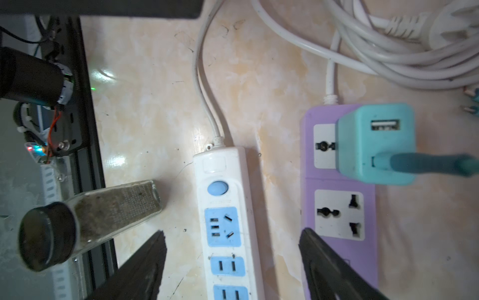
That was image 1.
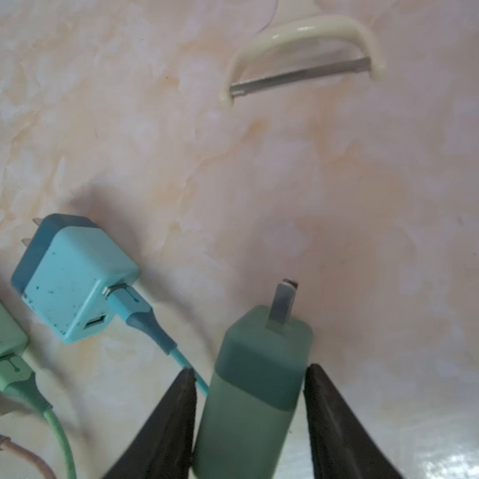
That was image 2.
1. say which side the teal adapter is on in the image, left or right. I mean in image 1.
right
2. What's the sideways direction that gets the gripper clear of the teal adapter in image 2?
right
